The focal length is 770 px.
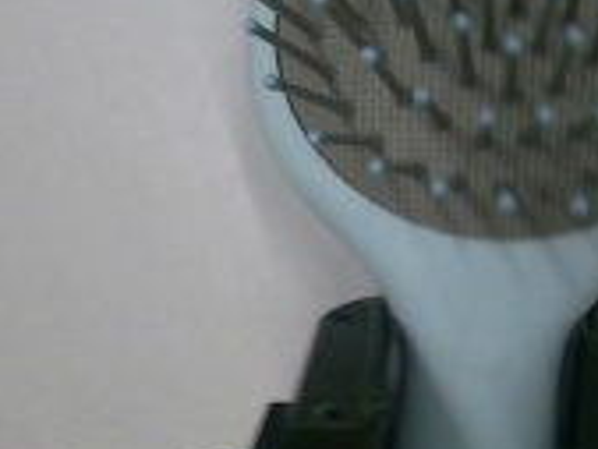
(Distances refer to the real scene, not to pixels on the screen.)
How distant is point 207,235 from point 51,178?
0.026 metres

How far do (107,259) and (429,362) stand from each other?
58 mm

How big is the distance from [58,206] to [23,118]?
16 mm

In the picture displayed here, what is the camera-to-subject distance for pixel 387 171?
0.285ft

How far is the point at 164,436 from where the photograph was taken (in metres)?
0.113

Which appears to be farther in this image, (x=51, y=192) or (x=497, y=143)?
(x=51, y=192)

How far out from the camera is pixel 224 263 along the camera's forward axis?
11.8cm

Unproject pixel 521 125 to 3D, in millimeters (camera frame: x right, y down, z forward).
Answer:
(25, -11, 84)

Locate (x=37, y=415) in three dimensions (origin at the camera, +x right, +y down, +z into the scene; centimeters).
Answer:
(-3.8, 2.8, 11.7)

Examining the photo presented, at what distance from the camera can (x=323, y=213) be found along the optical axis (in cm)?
8.9

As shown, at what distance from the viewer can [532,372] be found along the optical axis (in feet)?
0.266

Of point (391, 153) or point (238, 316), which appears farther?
point (238, 316)

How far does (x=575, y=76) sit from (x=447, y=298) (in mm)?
28

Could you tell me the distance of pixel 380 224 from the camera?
3.41 inches

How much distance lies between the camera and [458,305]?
83mm

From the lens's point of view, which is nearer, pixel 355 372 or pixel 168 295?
pixel 355 372

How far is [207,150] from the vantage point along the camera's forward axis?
12.3cm

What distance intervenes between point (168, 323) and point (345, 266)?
2.8 cm

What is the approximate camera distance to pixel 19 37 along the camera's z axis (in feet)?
0.435

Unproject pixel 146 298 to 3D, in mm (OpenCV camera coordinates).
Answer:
(-22, 11, 119)
